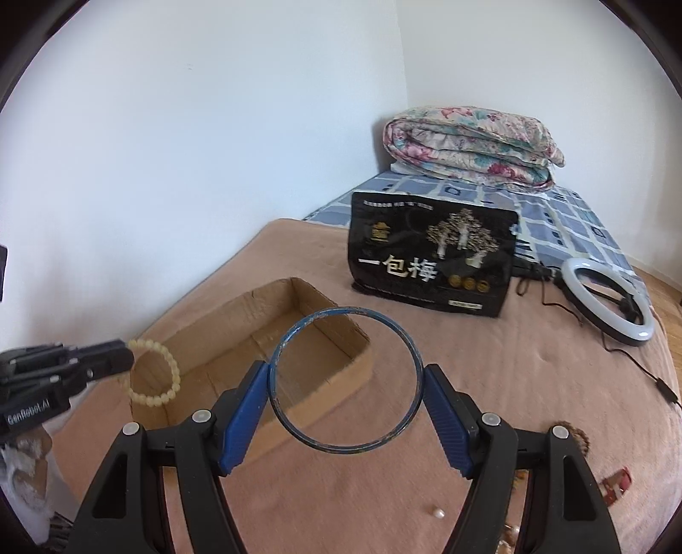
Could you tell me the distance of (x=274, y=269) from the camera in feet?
1.573

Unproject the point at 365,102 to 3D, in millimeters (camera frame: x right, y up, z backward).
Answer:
(87, 754, -821)

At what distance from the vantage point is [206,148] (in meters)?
0.403

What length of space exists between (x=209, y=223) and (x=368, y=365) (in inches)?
16.75

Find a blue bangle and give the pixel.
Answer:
[346,317]

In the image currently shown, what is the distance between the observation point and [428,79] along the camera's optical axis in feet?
3.292

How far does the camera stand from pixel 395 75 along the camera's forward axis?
95.8 centimetres

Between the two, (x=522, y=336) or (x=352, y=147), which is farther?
(x=352, y=147)

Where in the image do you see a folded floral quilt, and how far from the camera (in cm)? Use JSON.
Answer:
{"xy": [469, 145], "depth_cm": 80.1}

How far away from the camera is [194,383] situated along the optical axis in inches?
11.24

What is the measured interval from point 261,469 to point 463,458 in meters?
0.227

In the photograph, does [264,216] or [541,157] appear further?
[541,157]

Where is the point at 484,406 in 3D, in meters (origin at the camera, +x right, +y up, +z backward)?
(0.154, -0.121, -0.237)

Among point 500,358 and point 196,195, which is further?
point 196,195

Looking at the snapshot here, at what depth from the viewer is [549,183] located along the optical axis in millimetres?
711

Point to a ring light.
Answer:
(605, 304)

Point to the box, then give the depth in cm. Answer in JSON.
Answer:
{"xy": [336, 375], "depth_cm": 22.0}

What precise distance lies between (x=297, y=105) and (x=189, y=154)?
1.138ft

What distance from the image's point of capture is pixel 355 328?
26.5 cm

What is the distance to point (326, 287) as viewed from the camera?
42.6 centimetres

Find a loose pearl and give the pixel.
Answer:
[439,513]

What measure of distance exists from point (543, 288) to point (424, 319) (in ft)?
0.814

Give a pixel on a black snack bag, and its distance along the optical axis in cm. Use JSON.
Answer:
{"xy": [431, 251], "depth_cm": 34.0}
